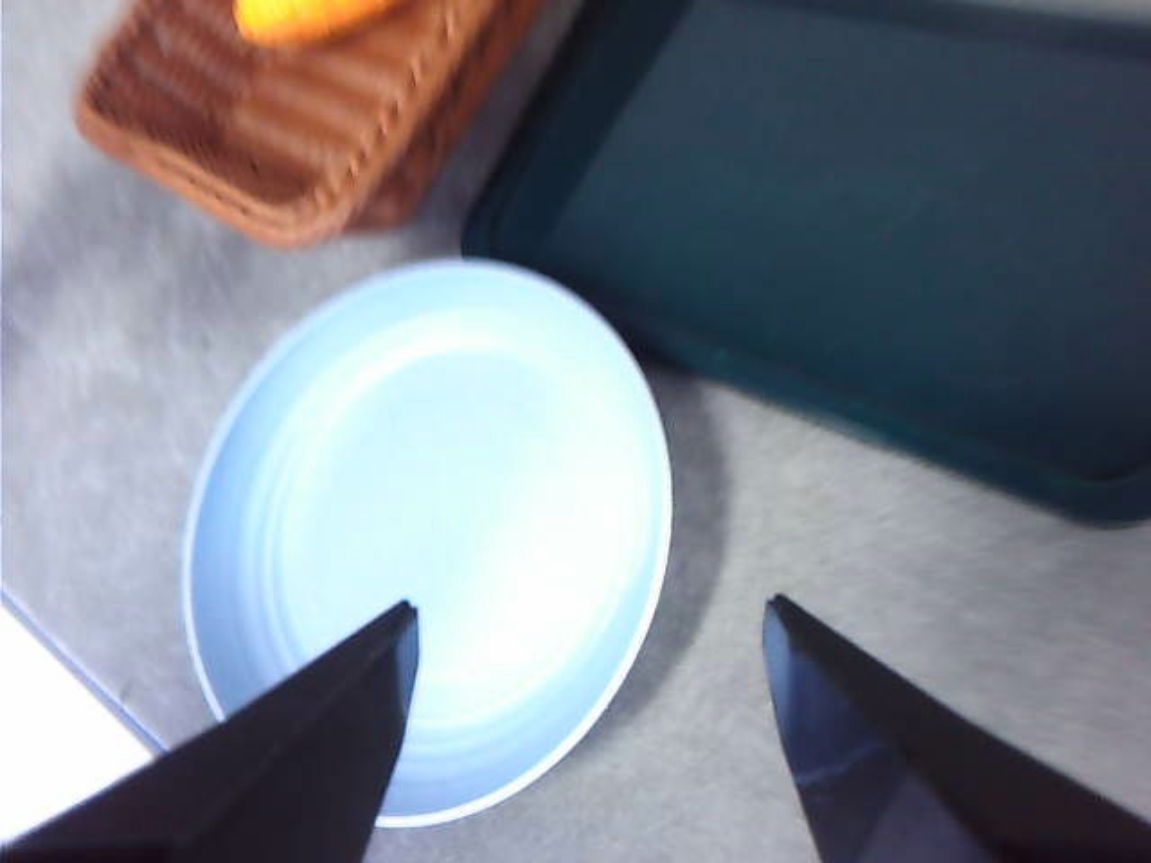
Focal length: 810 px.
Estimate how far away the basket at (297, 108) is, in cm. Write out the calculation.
Actual size ≈ 17.4 cm
Edge pixels: (78, 123), (468, 123)
Apparent size = 468 - 78 = 390 px
Distance from the camera = focal length × actual size / apparent size = 810 × 17.4 / 390 = 36.1 cm
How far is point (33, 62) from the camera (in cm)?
51.6
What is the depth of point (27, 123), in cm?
49.6
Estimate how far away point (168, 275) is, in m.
0.407
